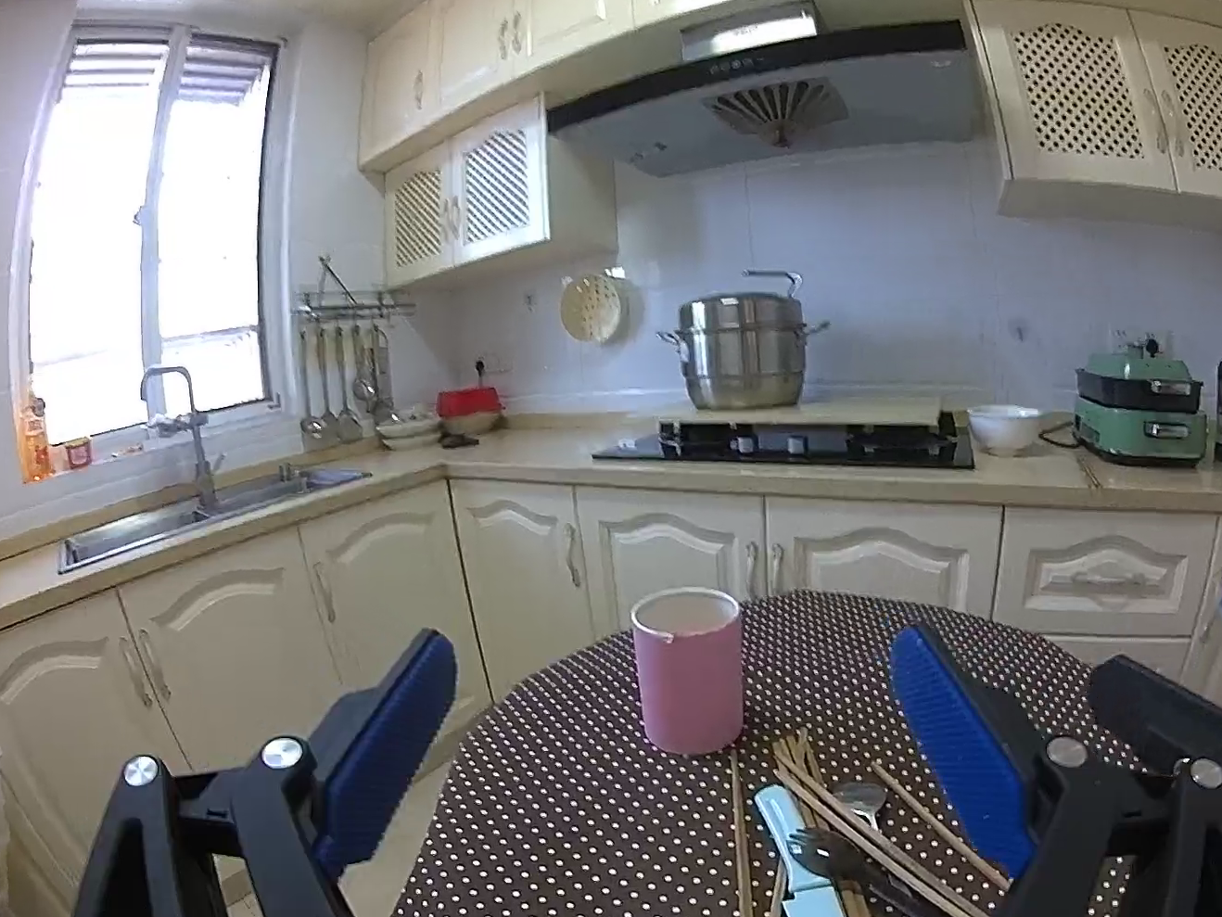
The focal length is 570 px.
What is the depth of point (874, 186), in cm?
109.8
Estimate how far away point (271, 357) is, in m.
1.22
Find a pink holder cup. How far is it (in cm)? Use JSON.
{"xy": [690, 694], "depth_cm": 35.5}
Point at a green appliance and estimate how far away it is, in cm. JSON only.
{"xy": [1138, 401], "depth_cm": 66.6}
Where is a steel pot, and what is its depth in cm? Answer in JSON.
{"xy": [741, 347], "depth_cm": 100.4}
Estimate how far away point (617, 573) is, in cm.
102.8
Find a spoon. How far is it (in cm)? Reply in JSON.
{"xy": [864, 798], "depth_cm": 29.6}
